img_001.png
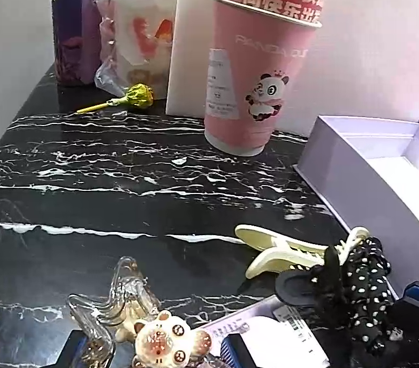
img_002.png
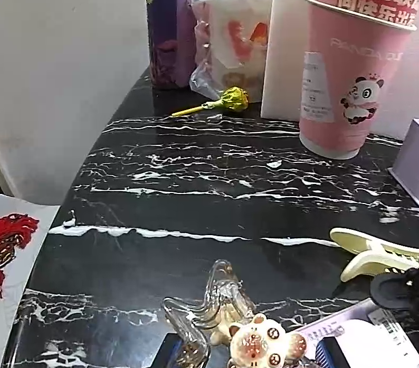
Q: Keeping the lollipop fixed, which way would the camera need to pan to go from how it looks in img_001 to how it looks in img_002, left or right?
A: left
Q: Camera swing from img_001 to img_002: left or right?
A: left
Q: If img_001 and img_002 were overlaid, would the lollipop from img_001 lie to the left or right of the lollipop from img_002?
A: left
